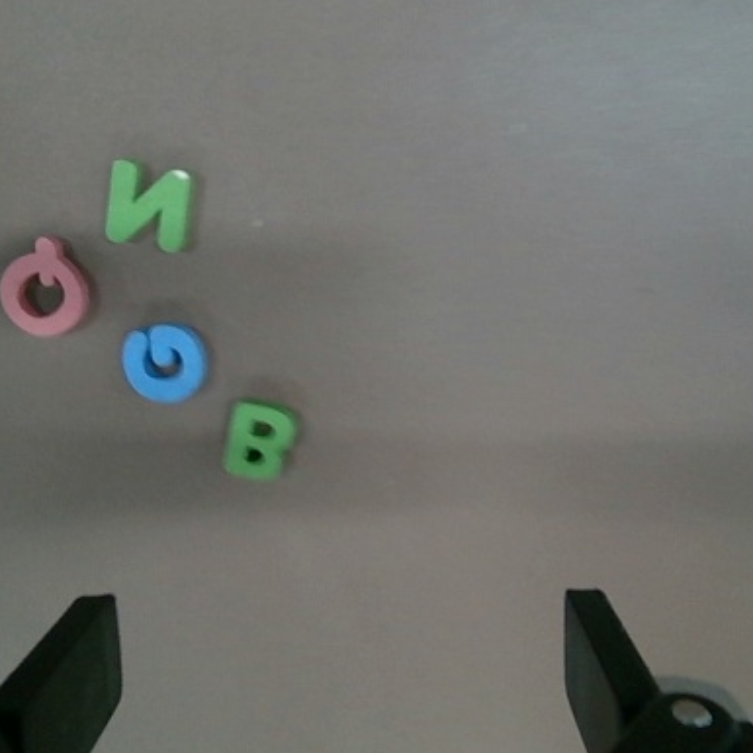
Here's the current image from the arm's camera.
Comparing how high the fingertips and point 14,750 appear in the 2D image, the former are higher.
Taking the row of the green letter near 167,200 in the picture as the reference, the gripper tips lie below it.
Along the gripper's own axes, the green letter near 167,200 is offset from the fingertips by 7 cm to the left, 9 cm up and 13 cm forward.
